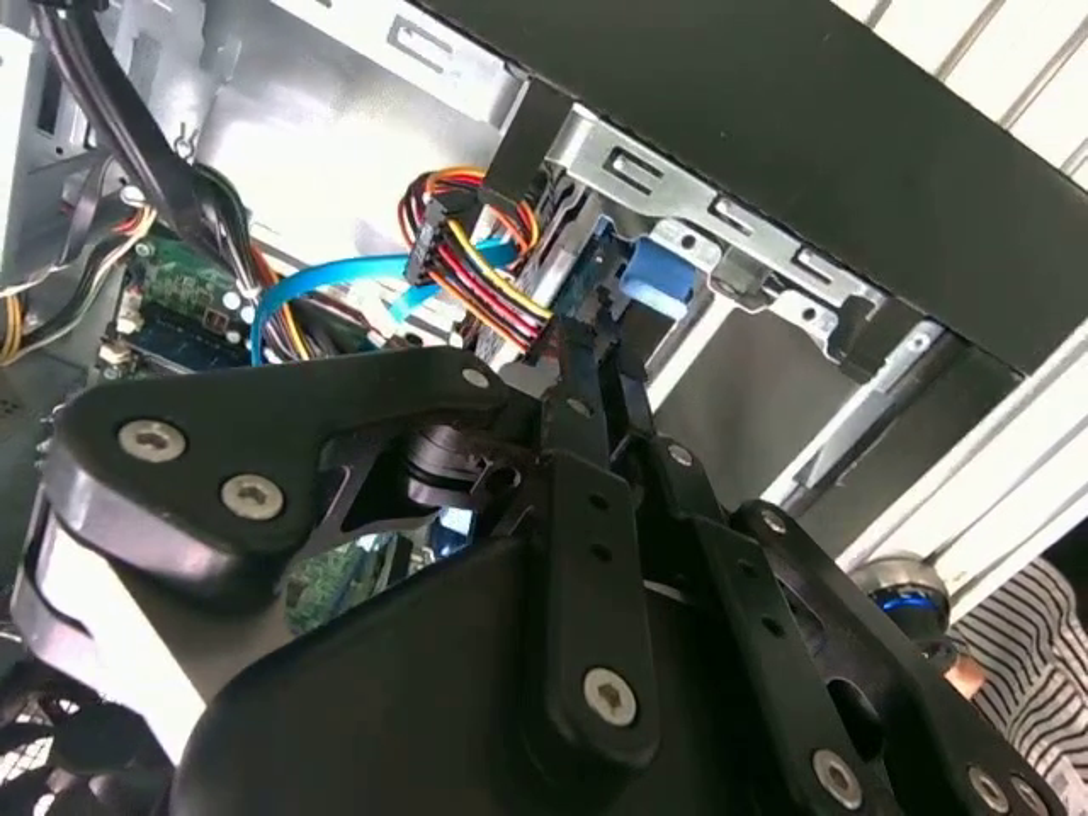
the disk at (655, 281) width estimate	1.7 centimeters
